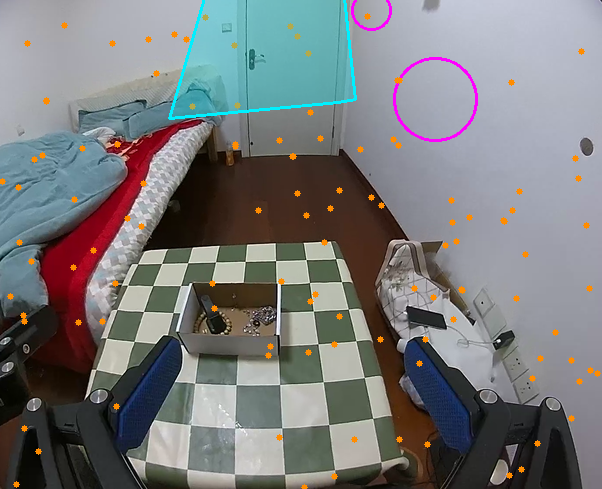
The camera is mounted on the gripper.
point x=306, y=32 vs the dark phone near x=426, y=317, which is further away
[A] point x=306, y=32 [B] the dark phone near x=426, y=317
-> [A]
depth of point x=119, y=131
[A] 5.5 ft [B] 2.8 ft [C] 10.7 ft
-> [A]
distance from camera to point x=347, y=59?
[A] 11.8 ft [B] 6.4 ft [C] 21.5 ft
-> [B]
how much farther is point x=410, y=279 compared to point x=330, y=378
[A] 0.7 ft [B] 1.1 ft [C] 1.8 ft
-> [C]
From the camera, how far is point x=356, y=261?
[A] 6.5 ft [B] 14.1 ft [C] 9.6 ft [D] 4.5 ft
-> [D]
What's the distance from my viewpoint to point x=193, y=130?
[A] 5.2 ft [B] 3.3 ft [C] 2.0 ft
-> [A]
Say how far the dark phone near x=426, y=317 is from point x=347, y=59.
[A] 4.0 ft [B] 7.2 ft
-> [B]
